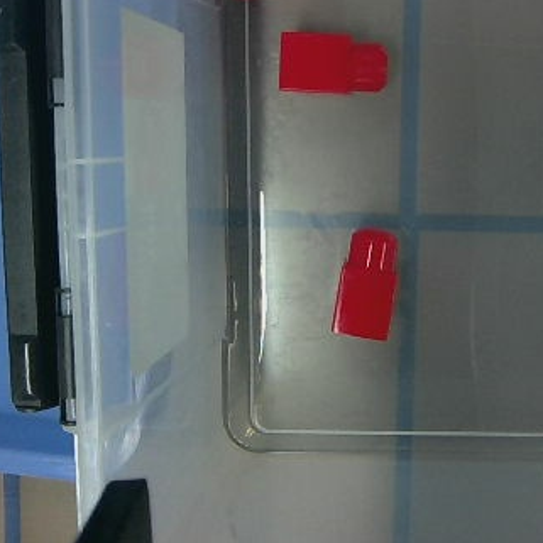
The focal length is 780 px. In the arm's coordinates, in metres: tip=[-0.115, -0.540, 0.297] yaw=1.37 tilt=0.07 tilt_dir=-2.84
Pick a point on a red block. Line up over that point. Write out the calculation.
Red block: pixel (366, 285)
Going straight down, the gripper lands at: (369, 294)
Gap right in the image ≈ -0.001 m
Gap up in the image ≈ 0.006 m
Image right, in the arm's axes = (cos(yaw), sin(yaw)) = (cos(1.37), sin(1.37)) = (0.199, 0.980)
Image up, in the arm's axes = (-sin(yaw), cos(yaw)) = (-0.980, 0.199)
Move = gap right × image right + gap up × image up = -0.001 × (0.199, 0.980) + 0.006 × (-0.980, 0.199) = (-0.006, 0.000) m
New position = tip + move = (-0.115, -0.540) + (-0.006, 0.000) = (-0.121, -0.540) m
Length of the move = √((-0.006)² + 0.000²) = 0.006 m
Lined up already (within 0.02 m)? 0.006 < 0.02, so yes
